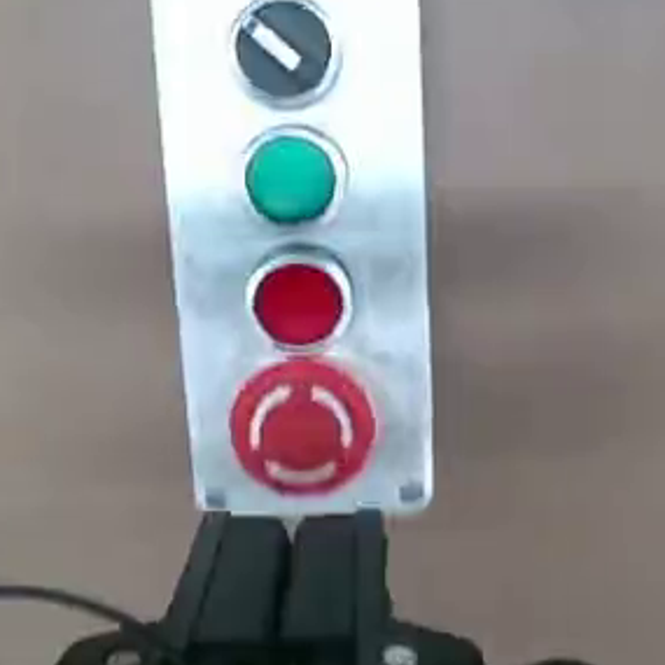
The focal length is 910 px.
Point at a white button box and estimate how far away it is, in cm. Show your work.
Location: (288, 211)
Edge pixels: (169, 221), (425, 209)
Apparent span = √((425 − 169)² + (221 − 209)²) = 256 px
Physical span ≈ 7.0 cm
Distance from the camera = focal length × physical span / apparent span = 910 × 7.0 / 256 = 24.9 cm
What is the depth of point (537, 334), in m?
0.323
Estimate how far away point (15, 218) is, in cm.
31.9
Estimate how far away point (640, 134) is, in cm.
30.7
